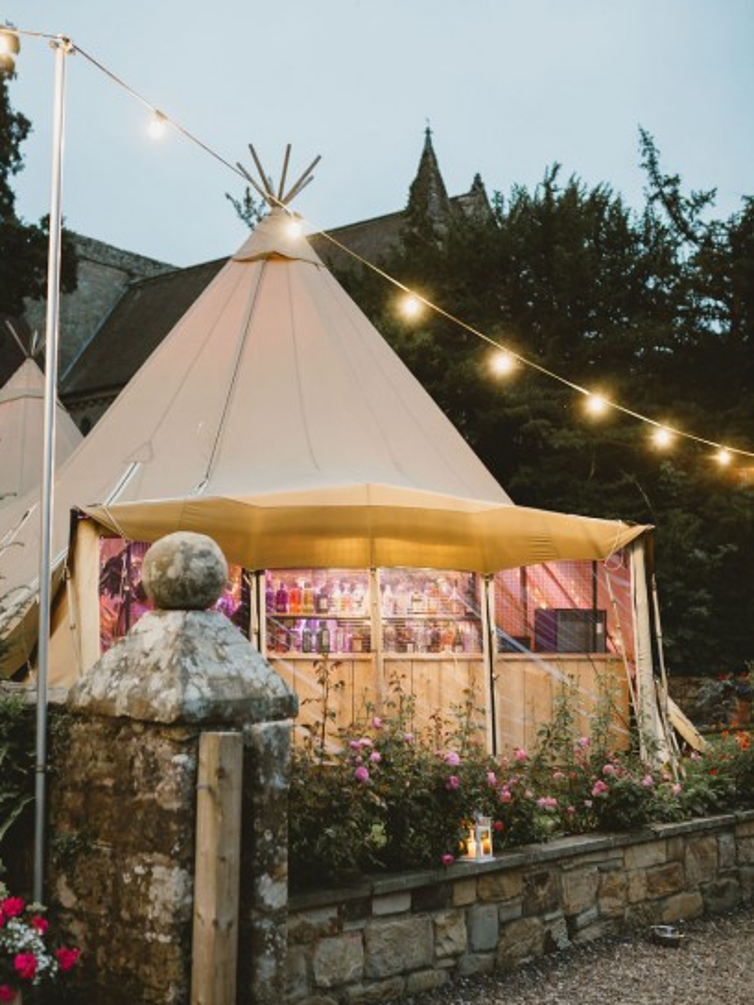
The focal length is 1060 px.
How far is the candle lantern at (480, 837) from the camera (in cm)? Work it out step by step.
Edge pixels: (478, 812), (478, 861)
Real span ≈ 21.6 cm
Apparent span = 861 - 812 = 49 px
Depth = focal length × real span / apparent span = 1060 × 21.6 / 49 = 467.3 cm
